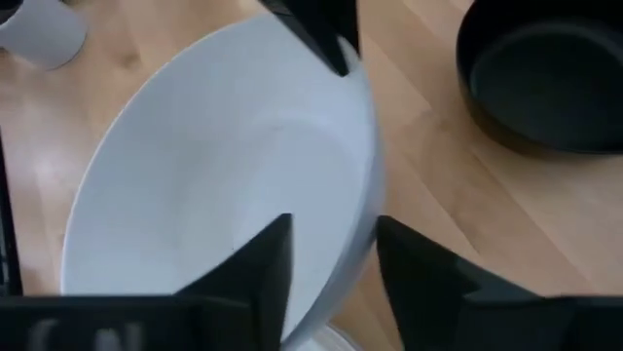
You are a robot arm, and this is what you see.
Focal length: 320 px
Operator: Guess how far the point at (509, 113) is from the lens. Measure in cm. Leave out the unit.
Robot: 26.2
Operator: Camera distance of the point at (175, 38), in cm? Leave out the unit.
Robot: 40.8
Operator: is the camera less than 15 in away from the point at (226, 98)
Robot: Yes.
